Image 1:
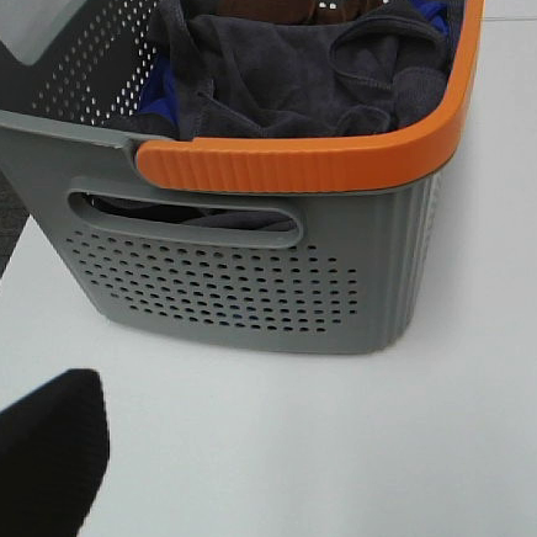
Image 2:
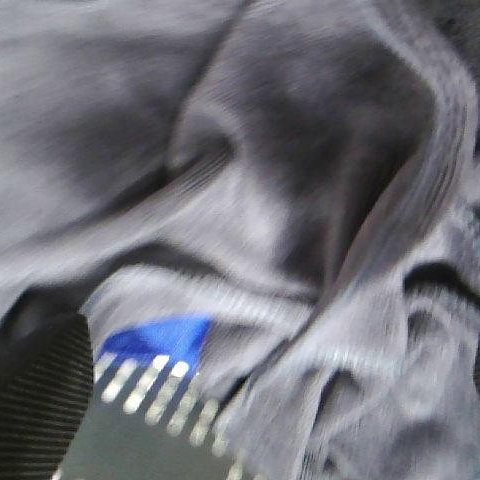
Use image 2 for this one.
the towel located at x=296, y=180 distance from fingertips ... 7 cm
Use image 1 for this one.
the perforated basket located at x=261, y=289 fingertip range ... 23 cm
